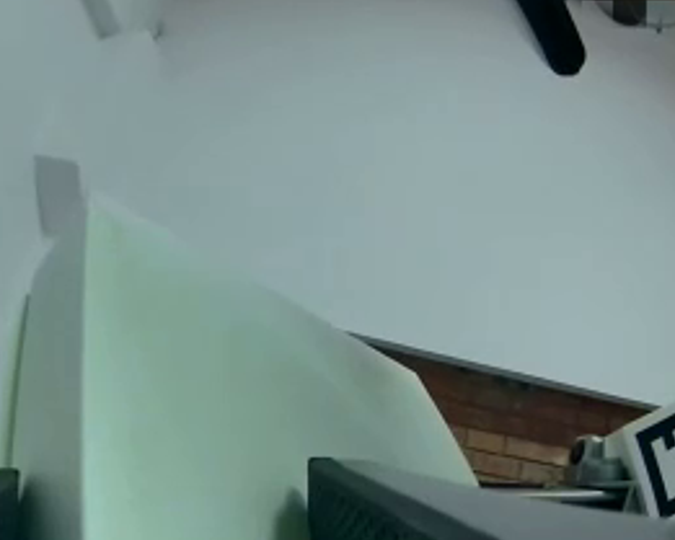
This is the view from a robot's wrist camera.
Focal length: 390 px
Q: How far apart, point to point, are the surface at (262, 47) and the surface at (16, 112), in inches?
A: roughly 33.8 inches
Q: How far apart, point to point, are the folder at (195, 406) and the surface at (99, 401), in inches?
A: roughly 1.1 inches
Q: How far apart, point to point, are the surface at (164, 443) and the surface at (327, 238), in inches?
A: roughly 38.4 inches
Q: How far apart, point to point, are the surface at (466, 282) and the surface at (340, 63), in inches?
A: roughly 31.2 inches
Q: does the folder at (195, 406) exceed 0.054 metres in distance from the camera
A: Yes.
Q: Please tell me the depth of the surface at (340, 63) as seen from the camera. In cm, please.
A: About 127.3 centimetres from the camera.
